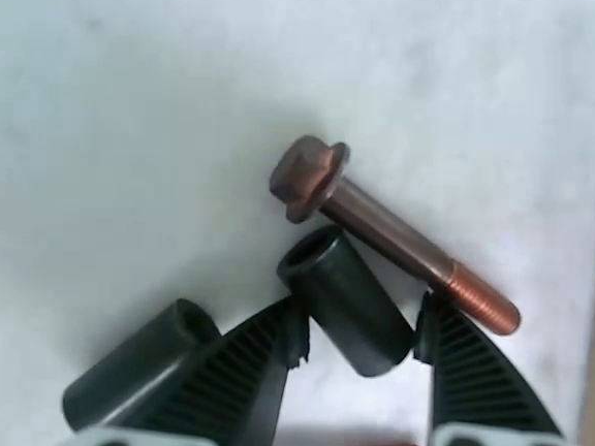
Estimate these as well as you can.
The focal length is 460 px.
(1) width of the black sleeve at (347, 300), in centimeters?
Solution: roughly 1.7 centimeters
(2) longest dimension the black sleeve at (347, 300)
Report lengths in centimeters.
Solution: It measures roughly 3.8 centimeters.
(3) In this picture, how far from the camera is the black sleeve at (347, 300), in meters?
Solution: Roughly 0.107 meters.
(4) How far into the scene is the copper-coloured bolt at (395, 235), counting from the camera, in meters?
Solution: Close to 0.111 meters.
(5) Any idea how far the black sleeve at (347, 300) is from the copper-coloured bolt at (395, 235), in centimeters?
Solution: Somewhere around 1.9 centimeters.
